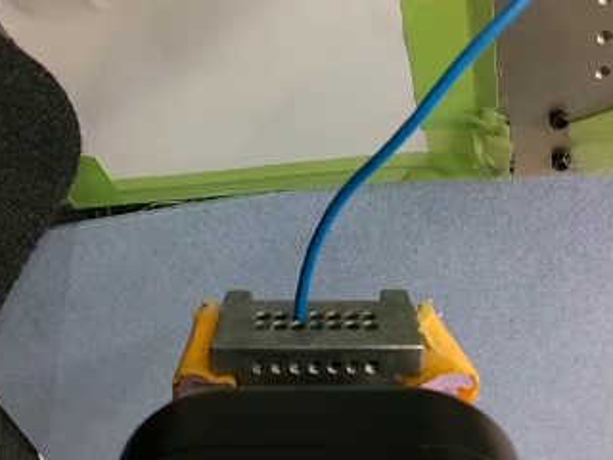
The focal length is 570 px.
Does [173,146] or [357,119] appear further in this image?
[173,146]

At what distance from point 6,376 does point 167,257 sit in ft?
0.81

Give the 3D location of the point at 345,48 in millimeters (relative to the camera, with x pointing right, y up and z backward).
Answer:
(21, 99, -319)

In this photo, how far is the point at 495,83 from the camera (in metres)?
0.31

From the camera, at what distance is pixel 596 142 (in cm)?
32.0

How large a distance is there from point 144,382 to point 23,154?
0.26 meters

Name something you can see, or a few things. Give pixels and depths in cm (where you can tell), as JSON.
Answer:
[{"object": "blue-grey mat", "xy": [518, 288], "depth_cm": 44.4}, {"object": "blue cable", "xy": [376, 163]}, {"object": "grey perforated block", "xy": [318, 336]}]

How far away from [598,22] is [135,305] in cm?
39.7

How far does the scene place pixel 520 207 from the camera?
40.6 centimetres

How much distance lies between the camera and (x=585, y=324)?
45.6cm

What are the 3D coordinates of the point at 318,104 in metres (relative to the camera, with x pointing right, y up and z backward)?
(0.008, 0.076, -0.352)

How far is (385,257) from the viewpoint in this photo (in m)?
0.44

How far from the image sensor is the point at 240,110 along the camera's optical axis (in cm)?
36.9

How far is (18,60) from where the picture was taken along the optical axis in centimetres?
39.1

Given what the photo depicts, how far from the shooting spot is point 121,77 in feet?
1.23

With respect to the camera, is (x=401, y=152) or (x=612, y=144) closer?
(x=612, y=144)

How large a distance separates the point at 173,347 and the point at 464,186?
29.3cm
